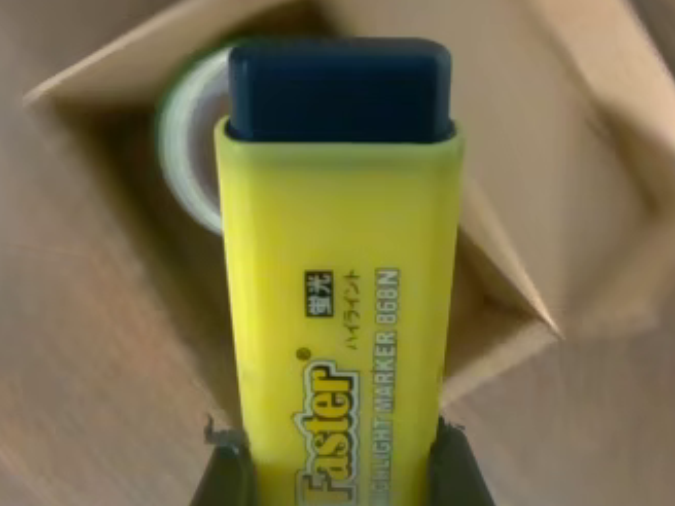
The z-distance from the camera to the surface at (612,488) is 37.7 centimeters.
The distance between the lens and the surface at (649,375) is 37.5 centimeters.
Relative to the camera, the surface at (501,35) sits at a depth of 36.6 centimeters.
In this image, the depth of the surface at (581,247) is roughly 37.1 centimeters.
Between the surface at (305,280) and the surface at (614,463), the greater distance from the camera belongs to the surface at (614,463).
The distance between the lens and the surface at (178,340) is 37.0 centimeters.
